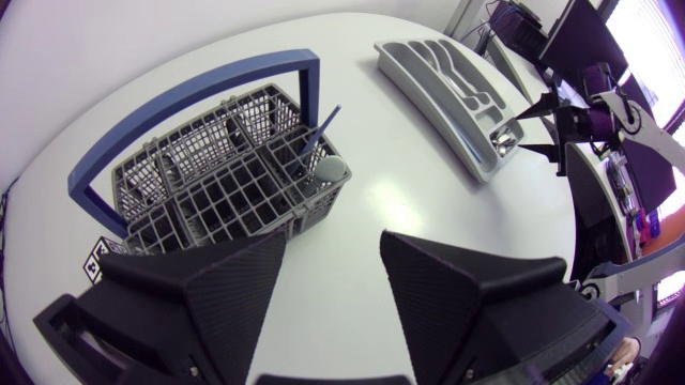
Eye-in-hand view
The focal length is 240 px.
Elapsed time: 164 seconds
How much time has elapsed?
164 seconds
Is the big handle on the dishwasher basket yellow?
No, it's blue.
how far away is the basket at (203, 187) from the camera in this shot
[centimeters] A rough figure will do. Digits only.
19
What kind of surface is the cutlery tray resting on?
A white tabletop
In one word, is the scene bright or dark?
Bright
